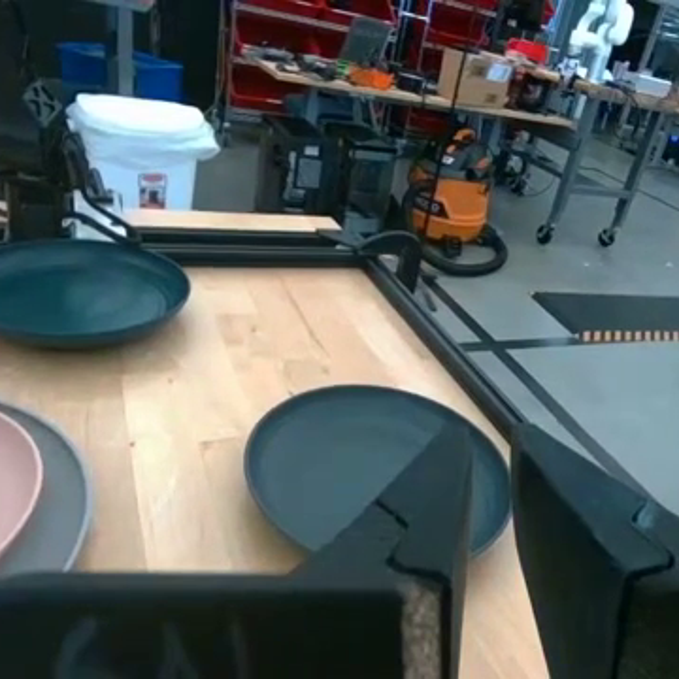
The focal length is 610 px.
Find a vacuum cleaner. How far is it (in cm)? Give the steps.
Position in the image: (447, 197)
Opposite edges: (404, 213), (490, 198)
Span in the image = √((490 − 404)² + (213 − 198)²) = 87 px
Real span ≈ 47.8 cm
Depth = focal length × real span / span in the image = 610 × 47.8 / 87 = 335.1 cm
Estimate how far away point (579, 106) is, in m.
3.524
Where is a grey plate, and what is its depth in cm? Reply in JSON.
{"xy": [44, 549], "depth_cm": 33.3}
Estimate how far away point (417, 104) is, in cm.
300.2
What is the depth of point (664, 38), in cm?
511.0
